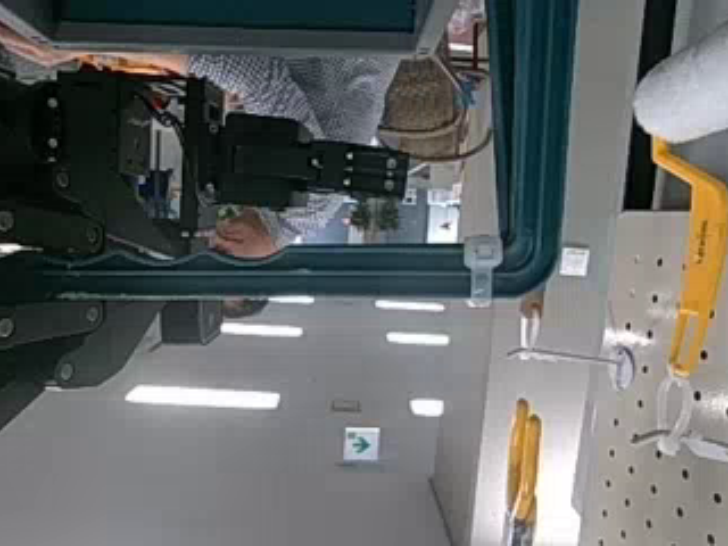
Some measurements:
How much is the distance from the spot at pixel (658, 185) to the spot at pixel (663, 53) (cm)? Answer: 11.3
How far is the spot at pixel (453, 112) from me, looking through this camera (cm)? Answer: 157.0
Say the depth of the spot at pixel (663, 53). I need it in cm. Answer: 41.8
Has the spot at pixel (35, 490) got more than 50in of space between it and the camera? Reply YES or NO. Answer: YES
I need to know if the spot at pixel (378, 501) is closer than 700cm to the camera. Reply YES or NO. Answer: YES
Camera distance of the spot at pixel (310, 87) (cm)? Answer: 107.0
